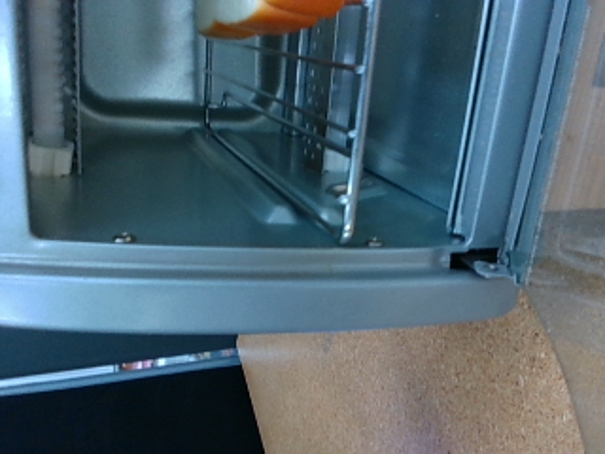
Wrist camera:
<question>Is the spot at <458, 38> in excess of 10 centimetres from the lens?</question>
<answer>yep</answer>
